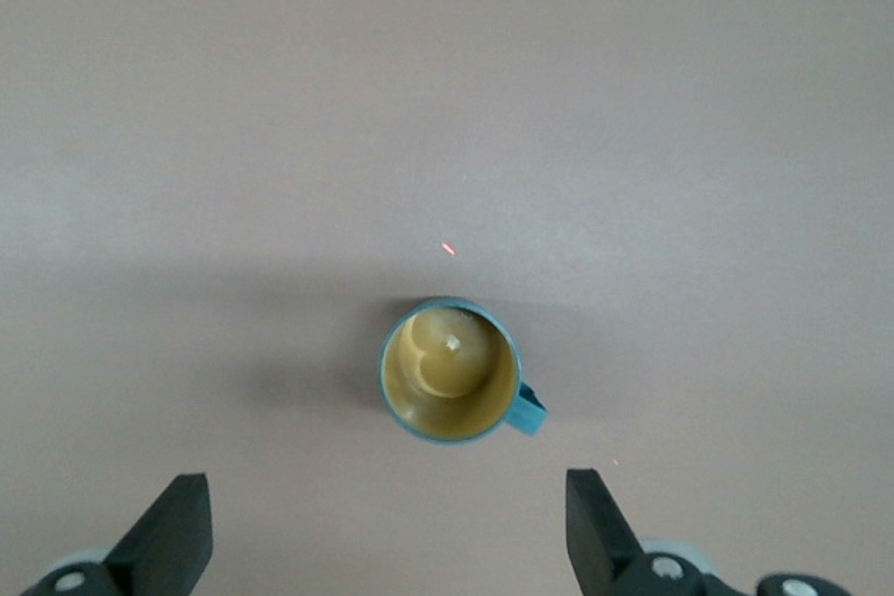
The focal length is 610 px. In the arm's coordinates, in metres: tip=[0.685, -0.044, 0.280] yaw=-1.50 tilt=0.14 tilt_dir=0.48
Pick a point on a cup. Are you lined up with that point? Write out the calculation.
Cup: pixel (450, 364)
Where the gripper would land: (431, 351)
Gap right in the image ~ 0.012 m
Gap up in the image ~ -0.009 m
Image right, in the arm's axes = (cos(yaw), sin(yaw)) = (cos(-1.50), sin(-1.50)) = (0.071, -0.997)
Image up, in the arm's axes = (-sin(yaw), cos(yaw)) = (0.997, 0.071)
Move = gap right * image right + gap up * image up = 0.012 * (0.071, -0.997) + (-0.009) * (0.997, 0.071) = (-0.008, -0.013) m
Goal = tip + move = (0.685, -0.044) + (-0.008, -0.013) = (0.677, -0.057) m
Length of the move = sqrt((-0.008)**2 + (-0.013)**2) = 0.015 m
Lined up (within 0.02 m)? 0.015 < 0.02, so yes
